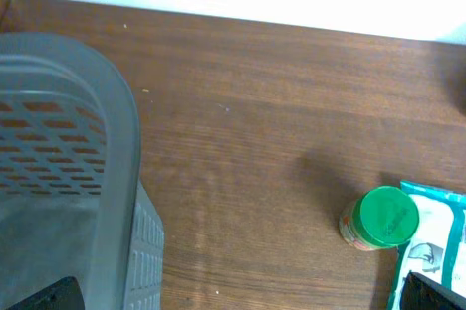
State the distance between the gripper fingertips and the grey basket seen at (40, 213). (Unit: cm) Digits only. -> 41.1
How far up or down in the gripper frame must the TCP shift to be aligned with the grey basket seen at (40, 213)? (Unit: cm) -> 14.8 down
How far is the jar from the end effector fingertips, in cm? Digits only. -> 29.8
